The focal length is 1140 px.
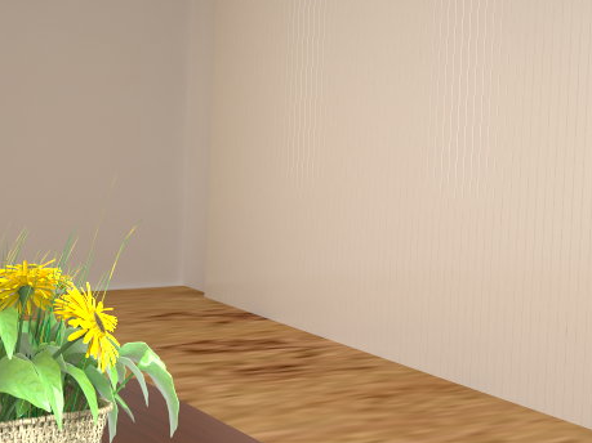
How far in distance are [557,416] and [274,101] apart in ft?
8.43

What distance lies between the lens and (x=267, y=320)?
625 cm

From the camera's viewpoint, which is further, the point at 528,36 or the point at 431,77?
the point at 431,77

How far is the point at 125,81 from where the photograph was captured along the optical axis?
7051mm

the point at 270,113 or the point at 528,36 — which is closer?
the point at 528,36

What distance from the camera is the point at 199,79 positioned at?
714 cm

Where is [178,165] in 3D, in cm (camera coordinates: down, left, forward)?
(-36, 73, 729)

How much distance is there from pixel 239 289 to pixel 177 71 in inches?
60.2

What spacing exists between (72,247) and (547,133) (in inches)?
139

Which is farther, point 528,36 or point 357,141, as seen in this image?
point 357,141

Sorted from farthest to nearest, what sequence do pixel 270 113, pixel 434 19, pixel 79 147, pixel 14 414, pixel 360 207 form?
pixel 79 147
pixel 270 113
pixel 360 207
pixel 434 19
pixel 14 414

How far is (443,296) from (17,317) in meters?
3.97

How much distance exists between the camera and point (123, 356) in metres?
1.23

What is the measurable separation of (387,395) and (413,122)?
1.25 metres

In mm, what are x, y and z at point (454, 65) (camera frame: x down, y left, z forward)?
(-677, -683, 4859)

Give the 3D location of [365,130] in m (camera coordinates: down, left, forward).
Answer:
(-0.44, -0.33, 5.46)

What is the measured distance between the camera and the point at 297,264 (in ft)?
19.8

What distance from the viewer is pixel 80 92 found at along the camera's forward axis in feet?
22.7

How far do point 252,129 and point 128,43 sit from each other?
114 centimetres

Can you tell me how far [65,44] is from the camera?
6.84 metres

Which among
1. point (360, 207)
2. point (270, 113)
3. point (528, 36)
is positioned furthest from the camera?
point (270, 113)

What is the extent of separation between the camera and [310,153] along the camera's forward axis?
5.90m

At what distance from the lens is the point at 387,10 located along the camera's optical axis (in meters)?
5.28
